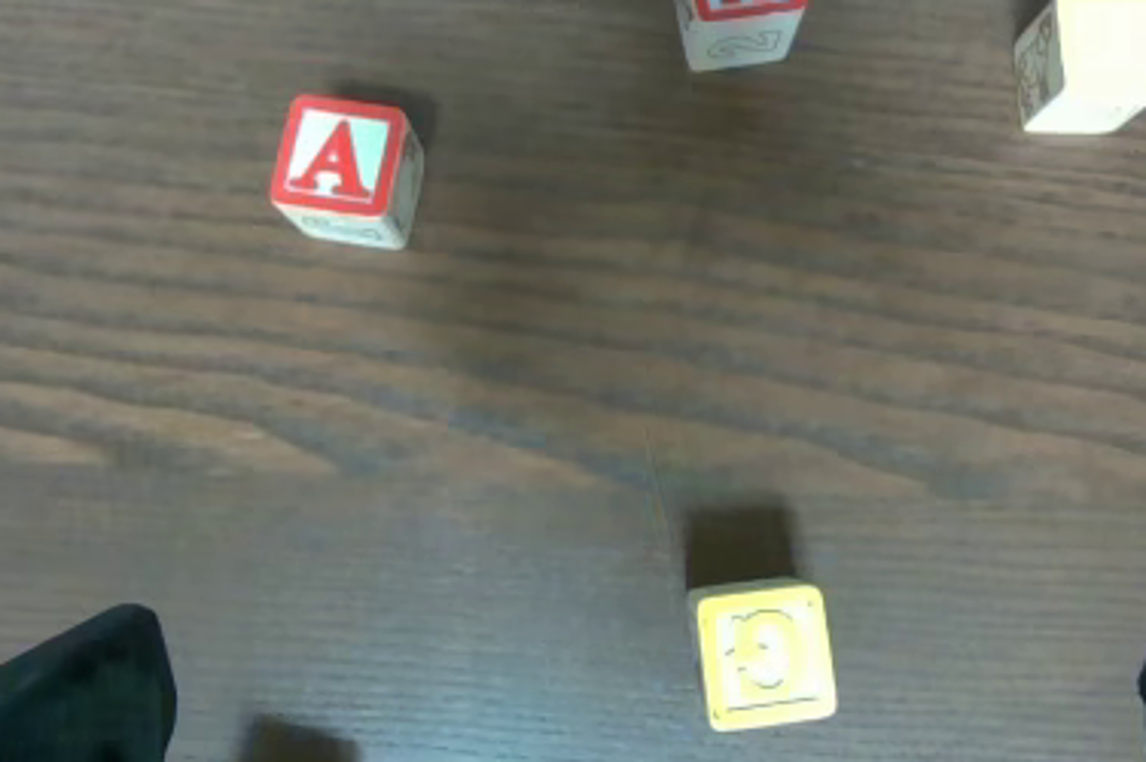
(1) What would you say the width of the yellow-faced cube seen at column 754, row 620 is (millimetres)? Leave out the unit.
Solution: 30
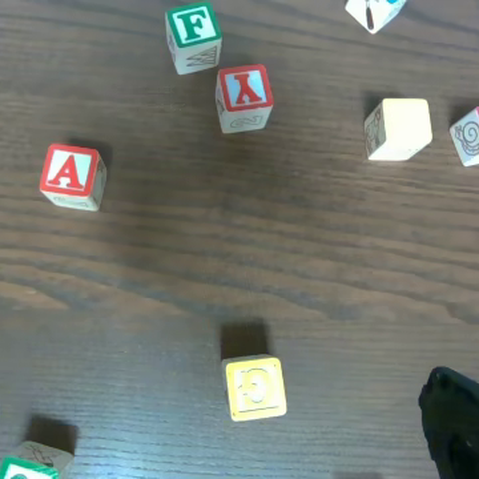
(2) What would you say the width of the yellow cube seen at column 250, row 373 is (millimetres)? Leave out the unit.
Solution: 30
